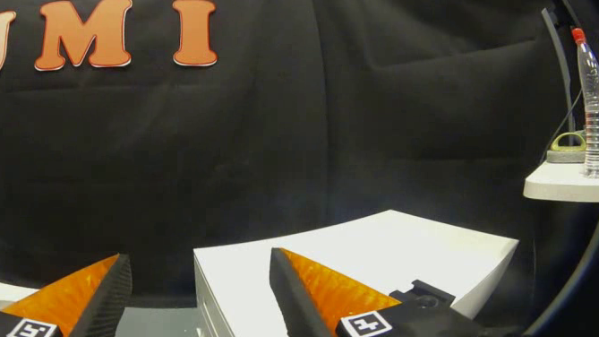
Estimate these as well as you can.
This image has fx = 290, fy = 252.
Looking through the camera, the point at (148, 263) is about 1021 mm away.
The distance from the camera to the point at (184, 329) comes out to 971 mm.
The point at (223, 167) has a depth from the camera of 1059 mm.
Measured from the camera, the point at (169, 114) is 929 mm away.
Judging by eye, the point at (135, 220) is 961 mm from the camera.
A straight line from the point at (422, 104) to the point at (169, 114) would be 905 mm long.
